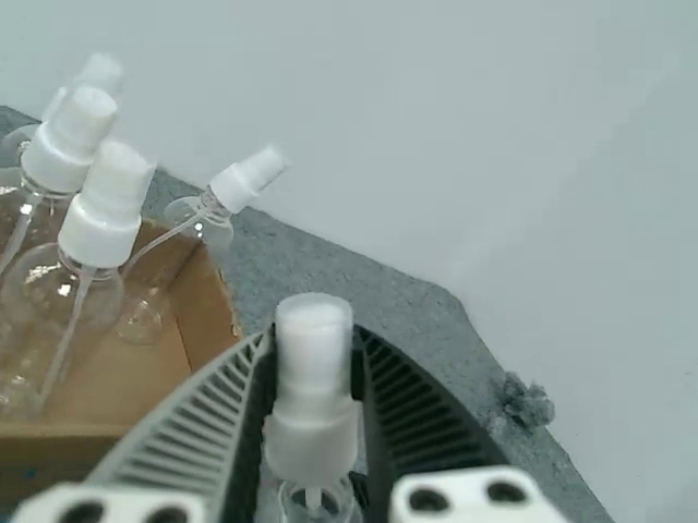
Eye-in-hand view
What's the distance to the spot at column 36, row 35 from the camera position? Report lengths in cm.
41.5
Which of the spot at column 649, row 173 or the spot at column 247, row 138 is the shorter distance from the camera?
spot at column 247, row 138
Not the pixel distance, the real one: how far is the spot at column 314, row 230 from the spot at column 36, row 35? Report lengths in cm.
37.8
How far does the camera sit from the spot at column 438, row 87? Report lengths in cm.
59.5
What is the depth separation between the spot at column 316, row 367 and the spot at column 686, row 183, the farther of the two? Report lengths in cm.
52.9
How far back from the lens is the spot at column 314, row 230? Report lengths in cm.
69.0
